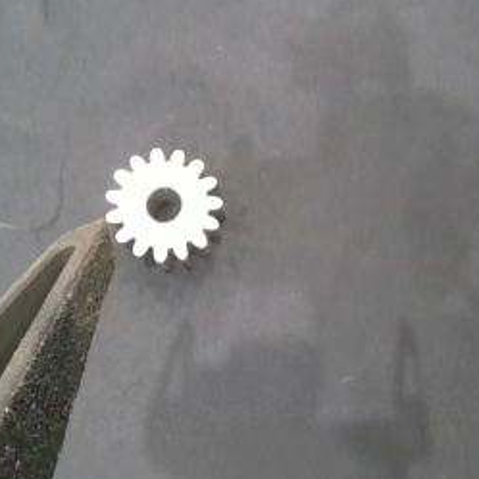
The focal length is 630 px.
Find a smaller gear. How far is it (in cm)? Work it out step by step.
Position in the image: (166, 216)
Endpoints: (127, 169), (207, 249)
Size in pixels = √((207 − 127)² + (249 − 169)²) = 113 px
Real size ≈ 5.0 cm
Depth = focal length × real size ÷ size in pixels = 630 × 5.0 ÷ 113 = 27.9 cm
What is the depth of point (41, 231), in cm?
29.6
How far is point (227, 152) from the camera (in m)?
0.31
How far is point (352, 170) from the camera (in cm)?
31.0
